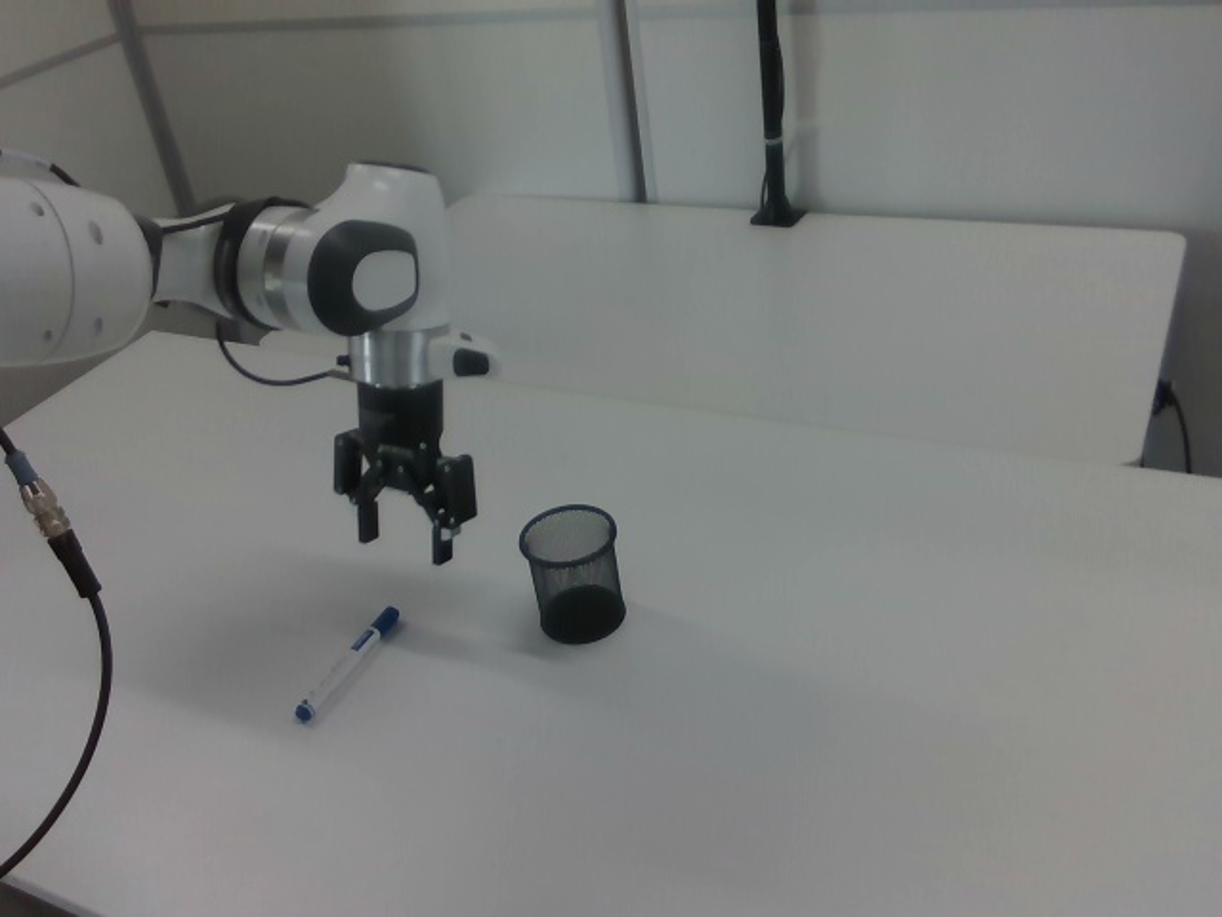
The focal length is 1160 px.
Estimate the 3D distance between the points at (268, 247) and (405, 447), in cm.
22.4
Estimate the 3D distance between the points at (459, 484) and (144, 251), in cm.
36.7
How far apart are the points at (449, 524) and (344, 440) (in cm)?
13.1
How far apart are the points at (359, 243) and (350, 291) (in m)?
0.04
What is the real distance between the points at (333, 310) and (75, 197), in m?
0.22
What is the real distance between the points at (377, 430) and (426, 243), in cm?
16.8
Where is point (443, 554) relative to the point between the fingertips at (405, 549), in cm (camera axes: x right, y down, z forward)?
4.0, 0.2, -3.4
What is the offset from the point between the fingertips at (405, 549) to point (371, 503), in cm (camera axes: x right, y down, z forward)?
-3.4, -4.2, 1.1
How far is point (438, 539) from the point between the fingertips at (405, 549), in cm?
5.6
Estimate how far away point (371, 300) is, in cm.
89.2
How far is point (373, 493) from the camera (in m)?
1.09
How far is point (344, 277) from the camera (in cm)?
86.9
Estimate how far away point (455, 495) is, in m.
1.01
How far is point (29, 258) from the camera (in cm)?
64.2
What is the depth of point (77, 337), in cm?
68.4
